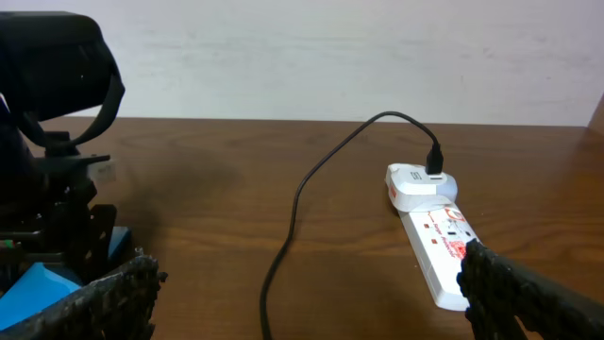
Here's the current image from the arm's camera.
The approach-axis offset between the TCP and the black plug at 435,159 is 9.3 in.
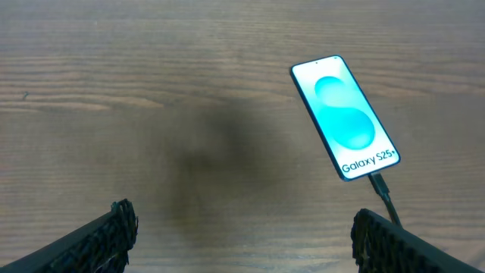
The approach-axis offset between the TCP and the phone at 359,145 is 7.0 in.
